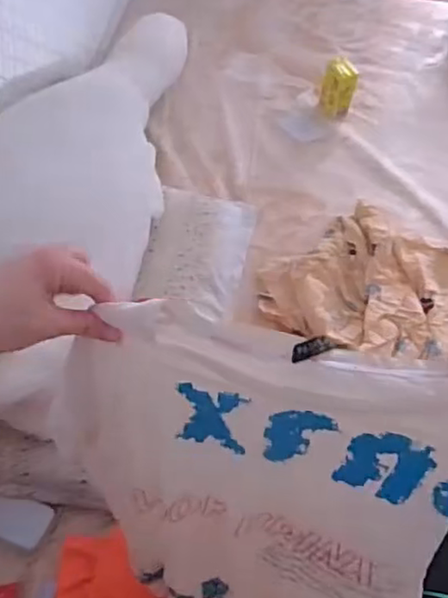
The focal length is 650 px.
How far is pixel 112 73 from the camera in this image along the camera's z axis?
119.0 cm

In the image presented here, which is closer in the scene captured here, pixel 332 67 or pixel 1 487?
pixel 1 487

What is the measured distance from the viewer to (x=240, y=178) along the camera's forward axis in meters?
1.40

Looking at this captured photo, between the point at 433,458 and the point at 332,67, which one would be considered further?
the point at 332,67

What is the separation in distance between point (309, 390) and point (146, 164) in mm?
812

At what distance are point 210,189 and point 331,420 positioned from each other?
38.39 inches

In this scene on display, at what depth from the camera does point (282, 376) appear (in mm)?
472

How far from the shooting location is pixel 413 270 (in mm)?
1216

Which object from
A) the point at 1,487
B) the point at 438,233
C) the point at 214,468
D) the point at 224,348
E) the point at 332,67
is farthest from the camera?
the point at 332,67

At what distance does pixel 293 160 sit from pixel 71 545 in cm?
89.4

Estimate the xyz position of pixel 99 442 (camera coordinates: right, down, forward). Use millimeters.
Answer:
(-120, 139, 615)

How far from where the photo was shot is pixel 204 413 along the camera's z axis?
0.52m

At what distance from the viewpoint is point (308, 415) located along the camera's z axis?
1.576 ft

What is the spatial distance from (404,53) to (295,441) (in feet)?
4.51

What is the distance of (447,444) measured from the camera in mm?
465

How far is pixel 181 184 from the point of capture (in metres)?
1.39

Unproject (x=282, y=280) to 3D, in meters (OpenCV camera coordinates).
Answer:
(0.108, -0.031, 1.224)

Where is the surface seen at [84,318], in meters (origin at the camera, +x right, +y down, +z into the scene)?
(-0.100, 0.015, 0.463)

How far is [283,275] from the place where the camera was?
1222 mm

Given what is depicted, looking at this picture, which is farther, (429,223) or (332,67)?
(332,67)

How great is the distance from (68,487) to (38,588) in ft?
0.48

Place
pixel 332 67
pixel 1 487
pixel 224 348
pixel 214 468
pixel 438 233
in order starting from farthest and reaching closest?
pixel 332 67
pixel 438 233
pixel 1 487
pixel 214 468
pixel 224 348
